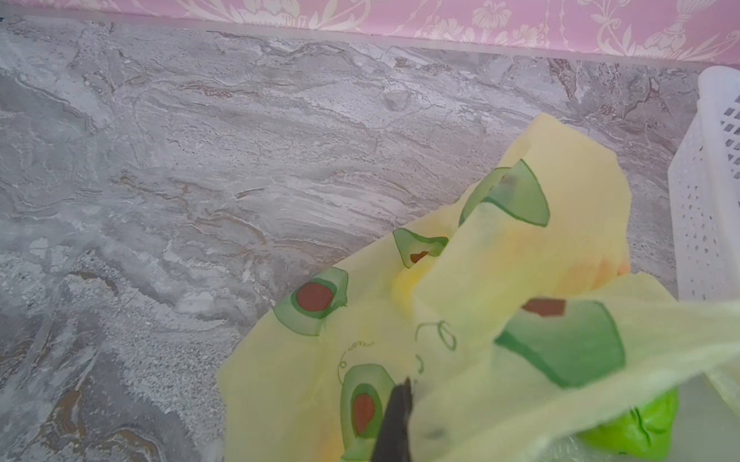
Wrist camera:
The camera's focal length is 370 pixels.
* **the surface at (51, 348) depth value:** 28.1 cm
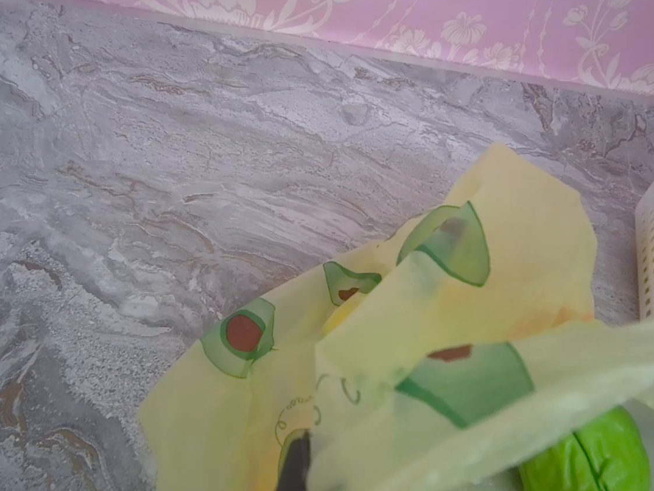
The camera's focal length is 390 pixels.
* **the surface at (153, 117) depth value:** 34.8 cm
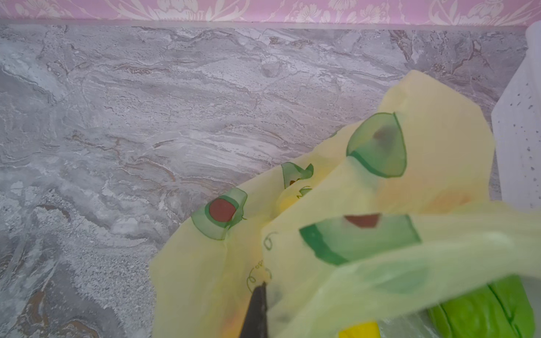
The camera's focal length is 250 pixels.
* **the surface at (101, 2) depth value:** 38.7 cm
